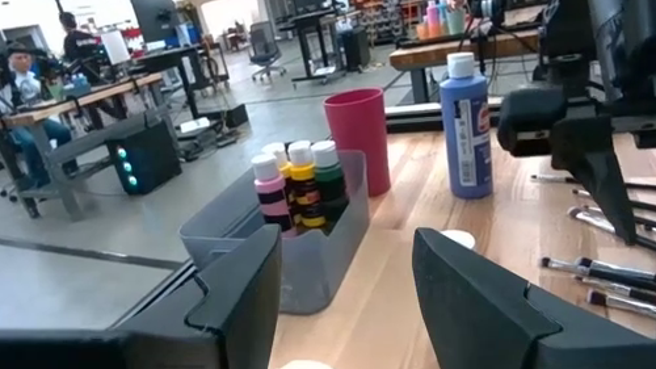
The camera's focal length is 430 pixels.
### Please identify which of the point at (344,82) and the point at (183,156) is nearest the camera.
the point at (183,156)

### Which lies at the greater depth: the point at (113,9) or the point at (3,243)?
the point at (113,9)

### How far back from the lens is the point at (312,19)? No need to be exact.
520 cm

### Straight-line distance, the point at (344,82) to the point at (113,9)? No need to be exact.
272 cm

